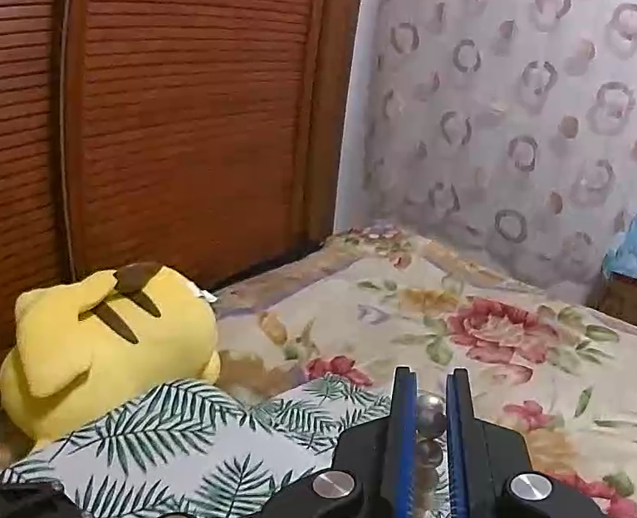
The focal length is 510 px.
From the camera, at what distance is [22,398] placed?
0.641 metres

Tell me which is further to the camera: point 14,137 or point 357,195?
point 357,195

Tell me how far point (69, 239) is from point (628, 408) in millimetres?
1202

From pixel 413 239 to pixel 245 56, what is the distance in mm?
752

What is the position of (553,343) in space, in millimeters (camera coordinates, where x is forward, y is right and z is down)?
(1136, 563, 209)

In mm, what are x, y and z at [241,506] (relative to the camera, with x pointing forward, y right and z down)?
(400, -74, 208)

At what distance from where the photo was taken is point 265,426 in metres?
0.491

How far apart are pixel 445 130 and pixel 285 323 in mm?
1398

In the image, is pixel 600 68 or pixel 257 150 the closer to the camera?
pixel 257 150

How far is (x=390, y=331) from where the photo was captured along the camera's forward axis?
1.171m

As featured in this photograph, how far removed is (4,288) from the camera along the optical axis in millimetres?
874

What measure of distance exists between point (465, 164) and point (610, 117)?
663mm

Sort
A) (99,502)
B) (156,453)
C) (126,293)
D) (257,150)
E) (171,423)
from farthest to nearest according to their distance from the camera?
(257,150) → (126,293) → (171,423) → (156,453) → (99,502)

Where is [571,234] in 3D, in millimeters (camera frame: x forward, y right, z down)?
(1920, 1032, -101)

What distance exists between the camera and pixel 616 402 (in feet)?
3.060

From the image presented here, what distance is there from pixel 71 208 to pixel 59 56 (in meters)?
0.285

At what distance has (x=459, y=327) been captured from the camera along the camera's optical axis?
1.205 metres

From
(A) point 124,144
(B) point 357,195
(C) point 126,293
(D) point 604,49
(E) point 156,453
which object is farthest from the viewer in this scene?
(B) point 357,195

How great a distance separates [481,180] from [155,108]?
1.517 meters

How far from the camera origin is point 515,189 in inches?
79.53

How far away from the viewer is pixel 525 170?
6.463ft

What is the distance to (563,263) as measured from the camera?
197.0cm

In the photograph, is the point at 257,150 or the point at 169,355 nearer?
the point at 169,355
